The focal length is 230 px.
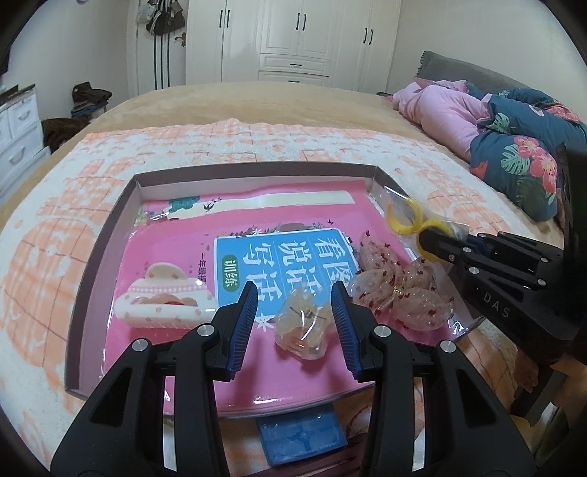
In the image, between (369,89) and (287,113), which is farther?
(369,89)

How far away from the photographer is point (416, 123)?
0.819m

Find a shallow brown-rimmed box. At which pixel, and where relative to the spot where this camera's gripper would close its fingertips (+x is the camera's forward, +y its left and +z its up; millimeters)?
(110, 235), offset (18, 158, 33)

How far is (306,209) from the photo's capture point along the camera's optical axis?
0.796 feet

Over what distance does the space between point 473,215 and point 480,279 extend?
0.954 ft

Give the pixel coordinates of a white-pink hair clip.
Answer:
[161, 299]

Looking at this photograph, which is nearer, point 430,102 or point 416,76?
point 430,102

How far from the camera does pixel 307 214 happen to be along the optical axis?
9.34 inches

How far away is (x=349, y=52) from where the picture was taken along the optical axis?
73.90 inches

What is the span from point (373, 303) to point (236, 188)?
0.186 m

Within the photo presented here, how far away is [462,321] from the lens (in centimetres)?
14.3

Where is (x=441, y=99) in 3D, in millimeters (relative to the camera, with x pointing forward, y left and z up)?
(587, -547, 494)

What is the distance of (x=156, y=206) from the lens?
0.219m

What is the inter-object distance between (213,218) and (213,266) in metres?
0.062

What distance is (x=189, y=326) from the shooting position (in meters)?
0.118

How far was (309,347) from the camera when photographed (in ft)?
0.389

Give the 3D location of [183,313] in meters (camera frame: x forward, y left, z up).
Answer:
(0.116, 0.065, -0.047)

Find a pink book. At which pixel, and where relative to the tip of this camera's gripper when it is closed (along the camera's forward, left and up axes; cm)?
(176, 257), offset (4.5, 10.0, 1.4)

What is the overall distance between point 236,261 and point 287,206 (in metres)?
0.092

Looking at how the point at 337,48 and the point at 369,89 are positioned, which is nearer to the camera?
the point at 337,48
